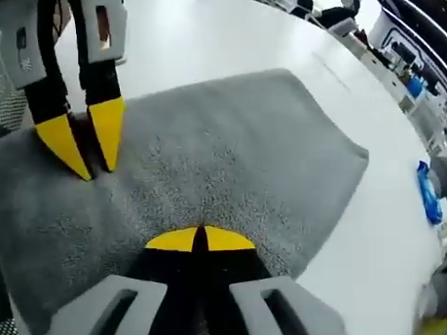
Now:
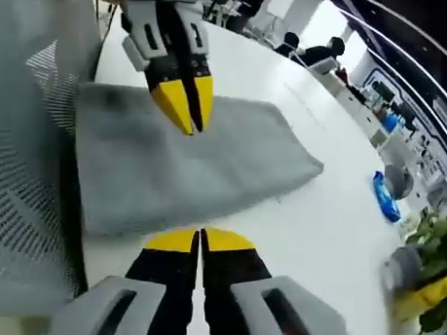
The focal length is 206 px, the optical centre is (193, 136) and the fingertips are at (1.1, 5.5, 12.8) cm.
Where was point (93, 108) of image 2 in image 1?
[3, 162]
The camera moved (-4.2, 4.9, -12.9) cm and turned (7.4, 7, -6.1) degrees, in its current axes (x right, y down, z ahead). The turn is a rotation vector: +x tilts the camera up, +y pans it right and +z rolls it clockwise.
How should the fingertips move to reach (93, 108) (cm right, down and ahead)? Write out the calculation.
In image 1: (3, 162)
Lens distortion: too large to triangulate
Depth ≈ 20.7 cm
Right of the camera ≈ -11.0 cm
Down from the camera ≈ -3.1 cm
From the fingertips = (right, down, depth) - fingertips = (-11.0, -3.1, 20.7) - (1.1, 5.5, 12.8) = (-12.1, -8.6, 7.9) cm
Between the fingers? no
